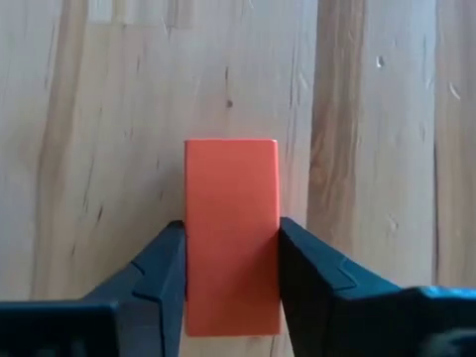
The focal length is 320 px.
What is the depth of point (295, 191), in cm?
11.4
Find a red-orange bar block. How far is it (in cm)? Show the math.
Location: (233, 307)
Opposite edges: (231, 140), (233, 335)
Size in pixels = √((233 - 231)² + (335 - 140)²) = 195 px
Physical size ≈ 5.7 cm
Distance from the camera = focal length · physical size / size in pixels = 320 · 5.7 / 195 = 9.4 cm
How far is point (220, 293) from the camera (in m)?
0.09
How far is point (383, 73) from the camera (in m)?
0.12
